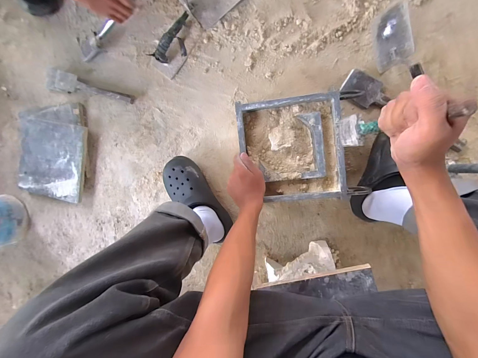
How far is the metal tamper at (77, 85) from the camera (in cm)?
71.1
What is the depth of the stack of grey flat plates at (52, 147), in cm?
74.7
